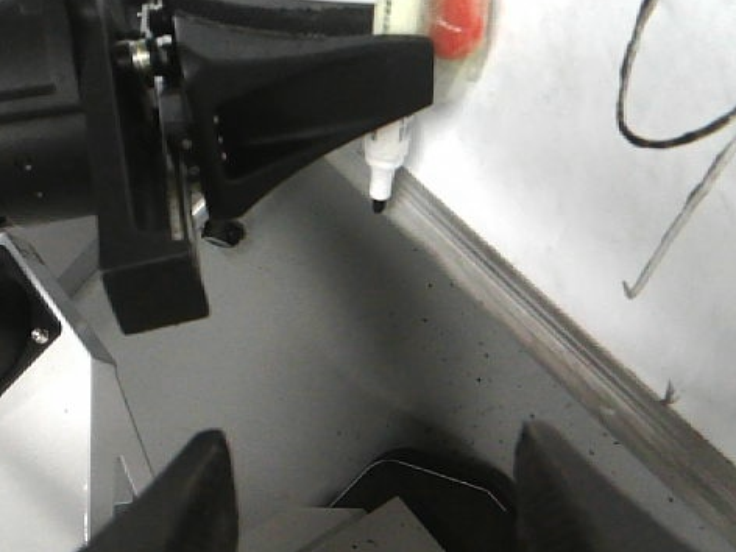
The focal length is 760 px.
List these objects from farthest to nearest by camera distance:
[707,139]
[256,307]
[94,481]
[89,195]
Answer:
[256,307] → [94,481] → [89,195] → [707,139]

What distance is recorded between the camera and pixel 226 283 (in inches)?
54.45

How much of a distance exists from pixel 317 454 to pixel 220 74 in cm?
111.9

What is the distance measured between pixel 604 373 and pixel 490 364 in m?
0.914

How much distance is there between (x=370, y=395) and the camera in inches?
48.27

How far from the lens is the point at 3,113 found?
189mm

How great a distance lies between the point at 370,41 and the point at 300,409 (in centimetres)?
111.8

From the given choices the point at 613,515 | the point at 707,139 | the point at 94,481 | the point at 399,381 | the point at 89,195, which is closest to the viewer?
the point at 613,515

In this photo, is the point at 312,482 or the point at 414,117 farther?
the point at 312,482

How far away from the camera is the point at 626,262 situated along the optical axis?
0.212 m

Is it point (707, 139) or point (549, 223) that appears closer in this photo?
point (707, 139)

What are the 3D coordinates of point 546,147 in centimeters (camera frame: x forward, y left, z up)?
(22.0, -5.1, 3.7)

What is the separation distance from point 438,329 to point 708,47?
1002mm

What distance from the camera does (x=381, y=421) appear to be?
3.981ft

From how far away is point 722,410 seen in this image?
0.205 meters

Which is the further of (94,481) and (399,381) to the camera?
(399,381)

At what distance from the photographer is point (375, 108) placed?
21.7 centimetres

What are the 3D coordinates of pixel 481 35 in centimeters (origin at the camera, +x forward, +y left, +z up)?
(22.0, -3.3, 6.9)

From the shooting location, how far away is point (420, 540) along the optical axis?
3.355 ft

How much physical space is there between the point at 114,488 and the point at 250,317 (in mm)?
923

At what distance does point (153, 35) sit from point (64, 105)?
2.9 cm

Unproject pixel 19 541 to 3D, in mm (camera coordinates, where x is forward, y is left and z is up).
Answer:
(424, 192, -146)

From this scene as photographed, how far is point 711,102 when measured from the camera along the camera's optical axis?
18.0 cm
